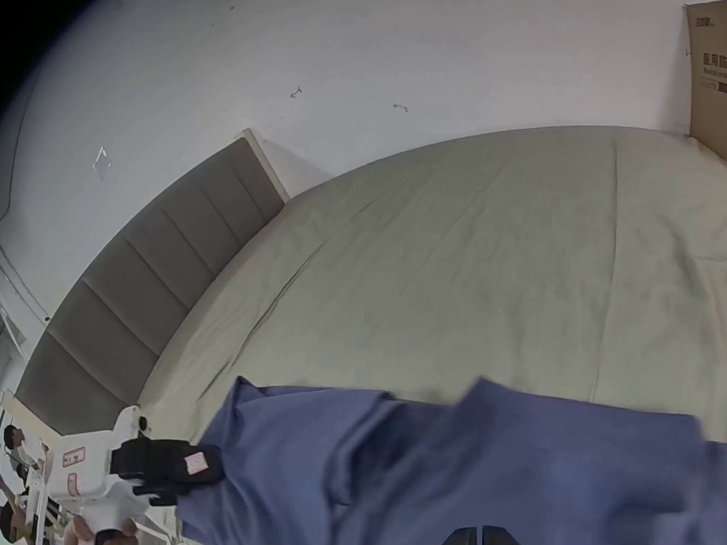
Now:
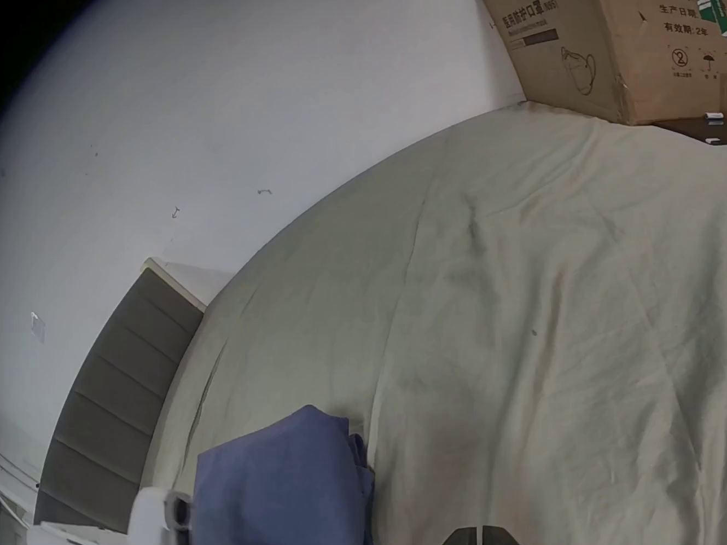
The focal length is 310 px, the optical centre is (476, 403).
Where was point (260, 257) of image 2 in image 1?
[372, 171]
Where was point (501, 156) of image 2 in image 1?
[688, 192]
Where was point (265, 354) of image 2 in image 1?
[394, 277]
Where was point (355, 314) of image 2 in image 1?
[546, 287]
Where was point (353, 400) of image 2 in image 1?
[553, 389]
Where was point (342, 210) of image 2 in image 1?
[494, 161]
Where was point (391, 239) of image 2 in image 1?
[582, 223]
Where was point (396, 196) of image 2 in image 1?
[572, 176]
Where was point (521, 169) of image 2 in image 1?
[714, 219]
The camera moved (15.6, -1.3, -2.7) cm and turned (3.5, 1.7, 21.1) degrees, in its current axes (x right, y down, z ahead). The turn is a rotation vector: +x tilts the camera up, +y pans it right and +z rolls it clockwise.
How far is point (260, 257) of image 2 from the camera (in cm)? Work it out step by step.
Match in image 1: (372, 171)
Lens distortion: too large to triangulate
Estimated depth ≈ 80.2 cm
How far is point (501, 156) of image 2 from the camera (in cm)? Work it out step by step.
Match in image 1: (688, 192)
Lens distortion: too large to triangulate
Estimated depth ≈ 42.2 cm
